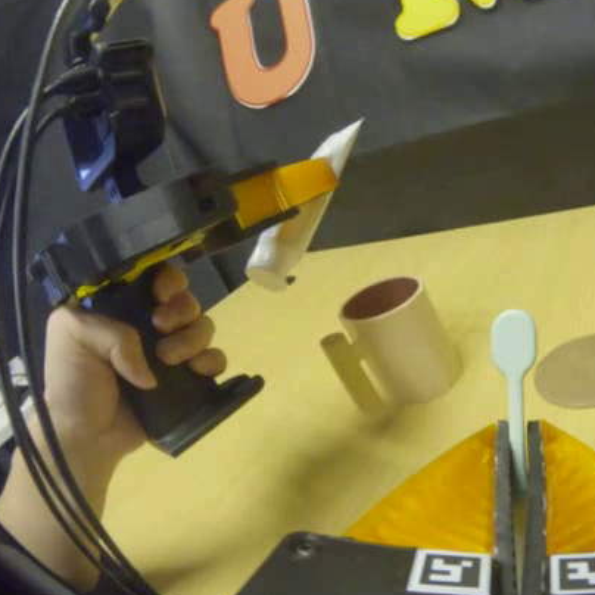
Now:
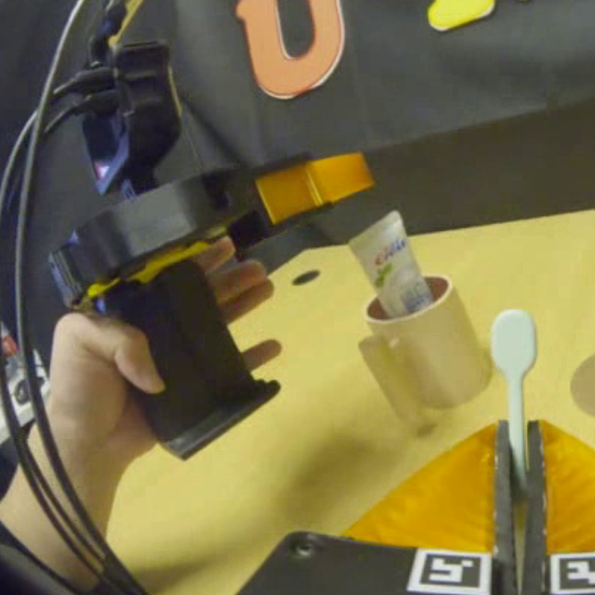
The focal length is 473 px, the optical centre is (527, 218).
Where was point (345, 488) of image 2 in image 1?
[335, 487]
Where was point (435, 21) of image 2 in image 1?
[402, 31]
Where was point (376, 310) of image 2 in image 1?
[349, 310]
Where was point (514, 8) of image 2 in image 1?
[478, 17]
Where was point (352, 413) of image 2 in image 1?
[326, 411]
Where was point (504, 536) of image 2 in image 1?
on the gripper
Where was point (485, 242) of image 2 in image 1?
[451, 244]
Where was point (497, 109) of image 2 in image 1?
[462, 116]
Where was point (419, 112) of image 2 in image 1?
[387, 120]
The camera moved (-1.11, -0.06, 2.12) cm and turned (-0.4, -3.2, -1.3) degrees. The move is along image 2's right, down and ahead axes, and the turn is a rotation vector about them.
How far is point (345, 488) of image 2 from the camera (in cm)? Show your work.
In image 1: (335, 487)
Lens distortion: too large to triangulate
Depth ≈ 25.2 cm
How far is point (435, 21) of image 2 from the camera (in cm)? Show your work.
In image 1: (402, 31)
Lens distortion: too large to triangulate
Depth ≈ 64.0 cm
